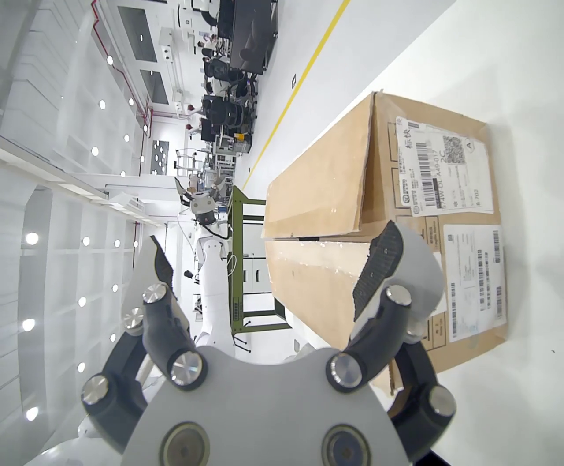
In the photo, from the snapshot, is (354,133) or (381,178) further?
(354,133)

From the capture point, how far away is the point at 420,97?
0.939 ft

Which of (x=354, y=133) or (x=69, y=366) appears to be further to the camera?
(x=69, y=366)

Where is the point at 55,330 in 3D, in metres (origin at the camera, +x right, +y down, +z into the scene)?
(-4.343, 2.109, 3.845)

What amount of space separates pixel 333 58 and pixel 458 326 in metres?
2.027

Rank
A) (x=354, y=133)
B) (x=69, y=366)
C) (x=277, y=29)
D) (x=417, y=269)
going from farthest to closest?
1. (x=69, y=366)
2. (x=277, y=29)
3. (x=354, y=133)
4. (x=417, y=269)

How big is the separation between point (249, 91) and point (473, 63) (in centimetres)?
431.0

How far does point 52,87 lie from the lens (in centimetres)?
353.0

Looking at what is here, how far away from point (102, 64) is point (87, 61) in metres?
0.516

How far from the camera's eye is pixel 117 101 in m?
5.401

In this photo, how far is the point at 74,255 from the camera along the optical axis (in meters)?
4.463

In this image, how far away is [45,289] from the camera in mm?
3769

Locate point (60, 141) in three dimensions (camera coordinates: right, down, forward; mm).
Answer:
(-4242, -1653, 3897)

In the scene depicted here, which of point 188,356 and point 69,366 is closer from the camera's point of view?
point 188,356

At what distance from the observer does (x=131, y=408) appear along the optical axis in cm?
5.8

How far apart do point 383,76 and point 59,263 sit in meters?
6.068

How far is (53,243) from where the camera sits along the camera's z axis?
158.76 inches

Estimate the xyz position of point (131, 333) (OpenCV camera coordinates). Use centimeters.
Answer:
(-5.2, 4.0, 7.5)

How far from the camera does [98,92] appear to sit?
477.9 centimetres

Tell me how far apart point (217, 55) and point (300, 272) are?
4.500 meters

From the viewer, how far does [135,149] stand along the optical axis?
6.239 meters

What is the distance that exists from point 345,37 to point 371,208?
6.321 feet

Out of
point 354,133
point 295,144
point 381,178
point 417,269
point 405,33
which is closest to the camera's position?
point 417,269
